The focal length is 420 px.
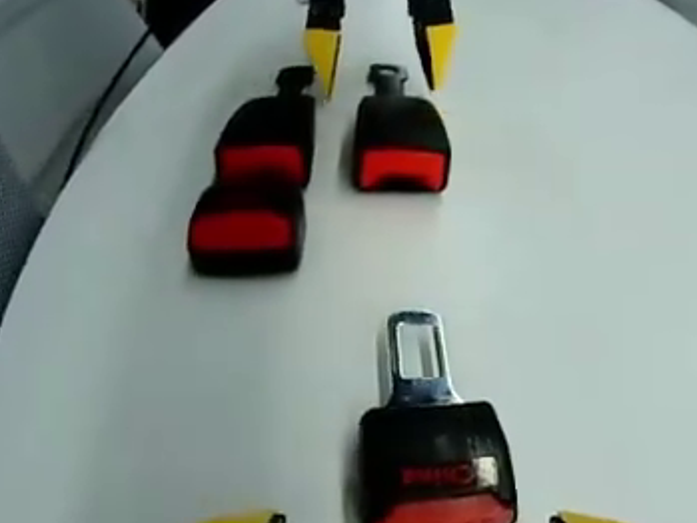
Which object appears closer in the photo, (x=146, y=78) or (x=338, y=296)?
(x=338, y=296)

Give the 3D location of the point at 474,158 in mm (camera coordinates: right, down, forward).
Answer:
(78, -67, 256)

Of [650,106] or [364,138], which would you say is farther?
[650,106]

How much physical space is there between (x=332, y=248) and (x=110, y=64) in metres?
0.302

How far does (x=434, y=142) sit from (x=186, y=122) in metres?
0.182

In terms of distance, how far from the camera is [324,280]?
0.198 meters

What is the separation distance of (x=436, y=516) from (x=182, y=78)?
370 mm

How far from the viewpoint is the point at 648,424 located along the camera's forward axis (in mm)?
148

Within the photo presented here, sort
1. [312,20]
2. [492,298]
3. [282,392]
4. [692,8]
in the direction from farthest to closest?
[692,8], [312,20], [492,298], [282,392]

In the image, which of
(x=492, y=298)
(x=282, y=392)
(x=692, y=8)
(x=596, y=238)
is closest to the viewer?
(x=282, y=392)

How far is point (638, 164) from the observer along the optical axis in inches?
10.57

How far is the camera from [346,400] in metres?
0.162

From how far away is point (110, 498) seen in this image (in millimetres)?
134

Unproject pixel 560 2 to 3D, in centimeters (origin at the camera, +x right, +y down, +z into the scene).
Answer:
(33.7, -45.9, 55.9)

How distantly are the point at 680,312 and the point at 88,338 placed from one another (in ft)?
1.042

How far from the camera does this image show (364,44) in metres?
0.364

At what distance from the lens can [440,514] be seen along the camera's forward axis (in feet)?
0.360

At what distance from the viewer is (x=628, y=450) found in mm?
142

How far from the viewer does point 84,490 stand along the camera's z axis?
135 mm

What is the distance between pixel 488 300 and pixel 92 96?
351 millimetres

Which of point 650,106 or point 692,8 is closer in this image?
point 650,106

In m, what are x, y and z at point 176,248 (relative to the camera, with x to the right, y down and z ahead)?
(-0.091, -0.009, 0.211)

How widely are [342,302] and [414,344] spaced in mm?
38
